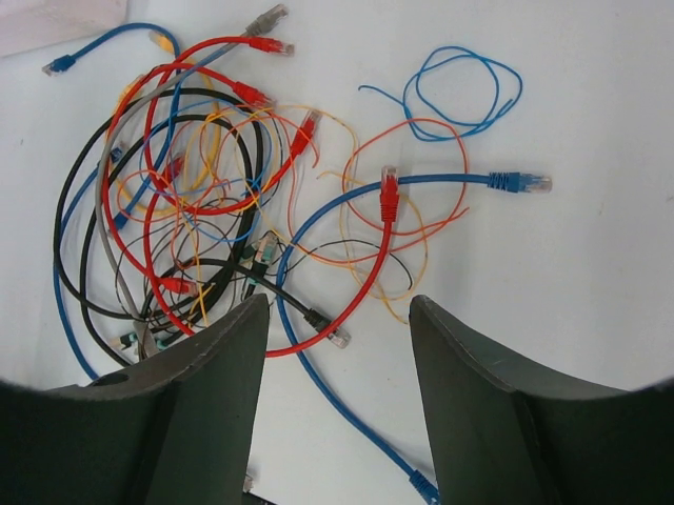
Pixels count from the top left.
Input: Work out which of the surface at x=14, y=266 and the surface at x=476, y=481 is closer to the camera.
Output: The surface at x=476, y=481
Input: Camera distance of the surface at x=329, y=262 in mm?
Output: About 362 millimeters
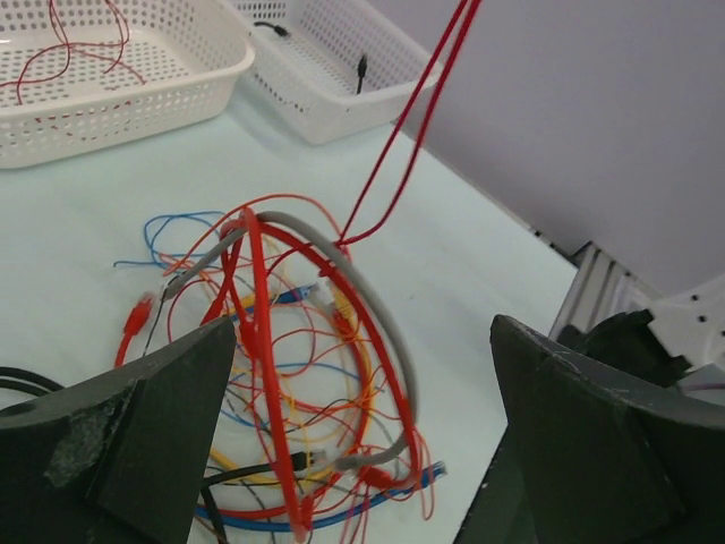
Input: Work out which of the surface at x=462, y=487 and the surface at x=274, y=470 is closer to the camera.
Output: The surface at x=274, y=470
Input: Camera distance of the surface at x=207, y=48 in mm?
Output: About 590 millimeters
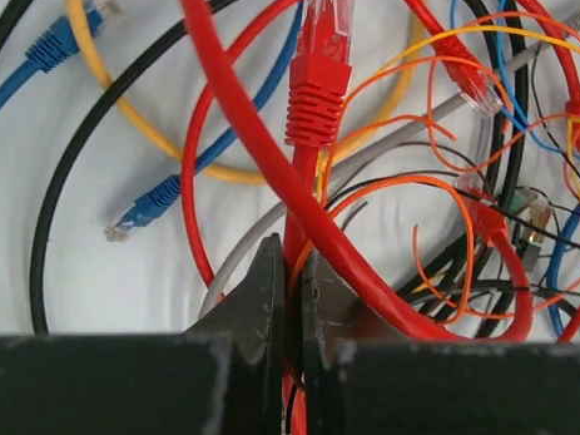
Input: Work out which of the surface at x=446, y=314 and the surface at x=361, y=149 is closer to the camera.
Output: The surface at x=361, y=149
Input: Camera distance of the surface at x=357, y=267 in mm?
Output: About 89 millimeters
